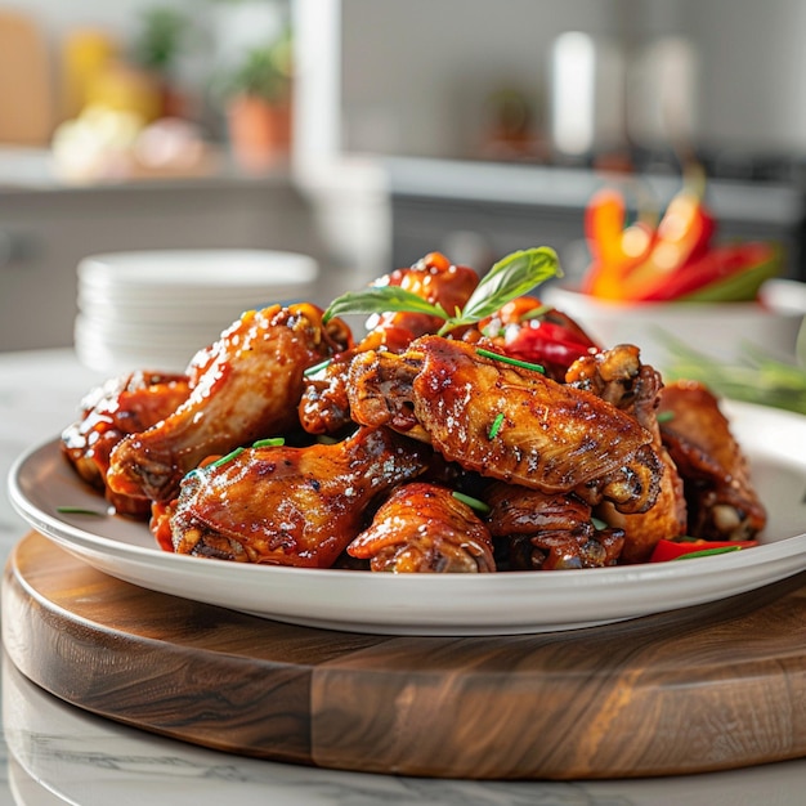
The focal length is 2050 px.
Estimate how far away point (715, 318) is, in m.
0.987
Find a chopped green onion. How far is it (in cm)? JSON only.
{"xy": [707, 552], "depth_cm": 63.5}
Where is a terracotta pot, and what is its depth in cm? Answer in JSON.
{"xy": [259, 131], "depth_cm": 249.9}
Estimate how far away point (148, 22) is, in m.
2.600
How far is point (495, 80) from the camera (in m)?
2.531
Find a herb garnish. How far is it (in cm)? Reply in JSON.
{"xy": [479, 300], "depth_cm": 65.9}
